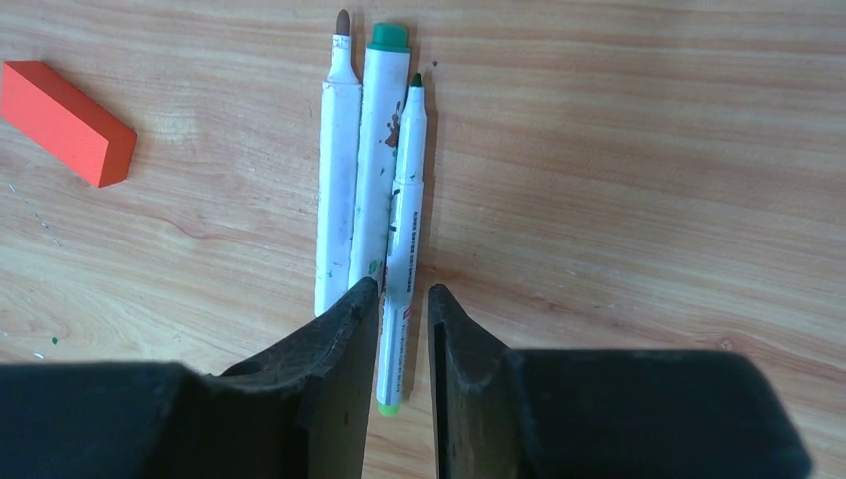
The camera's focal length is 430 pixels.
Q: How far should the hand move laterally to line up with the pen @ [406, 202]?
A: Right by 0.2 centimetres.
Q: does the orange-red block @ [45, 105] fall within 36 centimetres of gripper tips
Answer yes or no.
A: Yes.
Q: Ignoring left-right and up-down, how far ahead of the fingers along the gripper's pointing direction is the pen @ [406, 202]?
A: 1.5 centimetres.
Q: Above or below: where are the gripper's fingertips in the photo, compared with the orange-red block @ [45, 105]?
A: Below.
